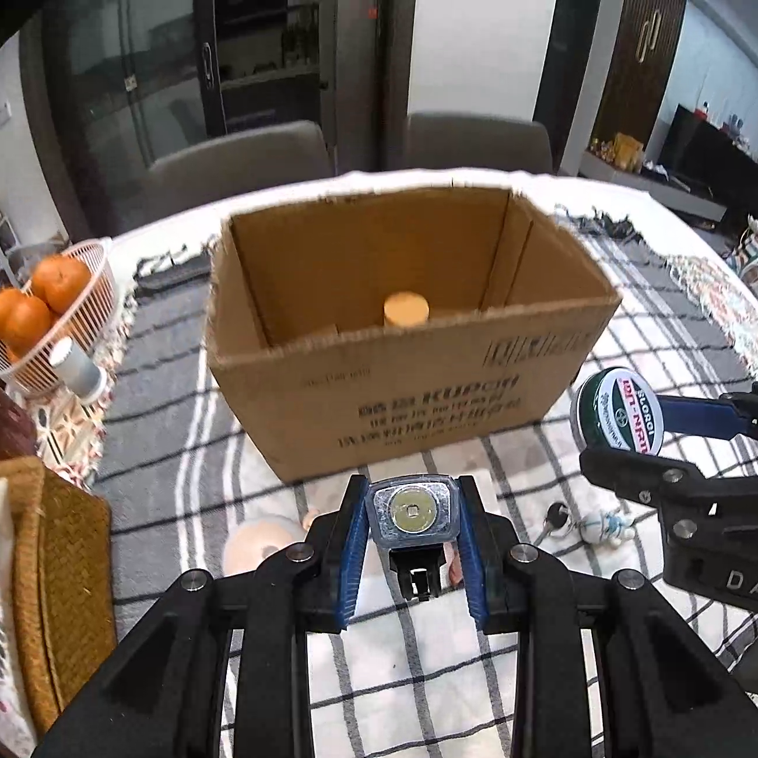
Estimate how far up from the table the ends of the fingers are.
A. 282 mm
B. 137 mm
B
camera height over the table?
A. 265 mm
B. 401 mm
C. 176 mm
A
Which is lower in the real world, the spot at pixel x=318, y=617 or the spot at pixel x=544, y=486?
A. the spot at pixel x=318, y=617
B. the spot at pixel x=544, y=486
B
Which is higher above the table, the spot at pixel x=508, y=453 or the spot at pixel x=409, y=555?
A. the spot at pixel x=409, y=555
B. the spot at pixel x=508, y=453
A
